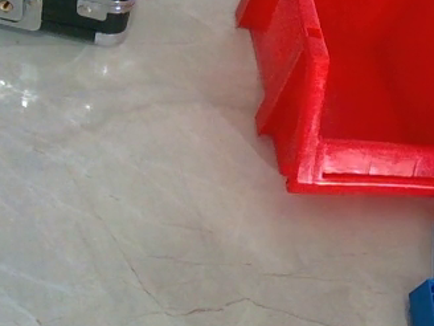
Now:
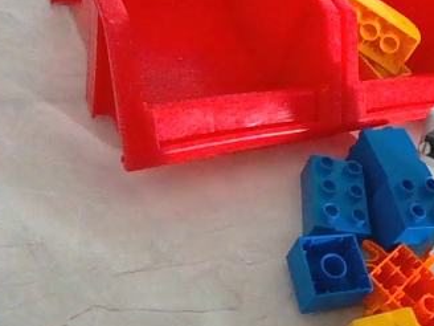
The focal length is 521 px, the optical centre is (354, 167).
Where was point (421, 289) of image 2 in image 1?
out of view
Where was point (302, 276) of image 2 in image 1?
[426, 316]
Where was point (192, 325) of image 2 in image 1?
out of view
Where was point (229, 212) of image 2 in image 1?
[362, 241]
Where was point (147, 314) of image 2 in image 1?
[287, 317]
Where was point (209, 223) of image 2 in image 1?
[345, 247]
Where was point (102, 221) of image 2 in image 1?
[259, 224]
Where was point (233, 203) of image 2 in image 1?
[366, 234]
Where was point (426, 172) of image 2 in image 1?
out of view
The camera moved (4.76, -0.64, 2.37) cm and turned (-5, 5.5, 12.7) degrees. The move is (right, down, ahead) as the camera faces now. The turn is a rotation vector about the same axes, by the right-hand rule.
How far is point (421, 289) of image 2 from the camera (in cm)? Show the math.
Same point in image 1: out of view, so can't triangulate
Depth ≈ 26.8 cm
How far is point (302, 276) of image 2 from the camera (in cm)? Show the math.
Same point in image 1: (426, 316)
Lens distortion: small
Without the rotation = (426, 316) rotated by (5, -5.5, -12.7) degrees = (400, 254)
Shift in x = 400 - 302 = 98 px
Pixels from centre = 400 - 354 = 46 px
Depth = (focal length · move right - pixels from centre · move ahead) / shift = (521 · 4.76 - 46 · 2.37) / 98 = (2479.96 - 109.02) / 98 = 2370.94 / 98 = 24.2 cm
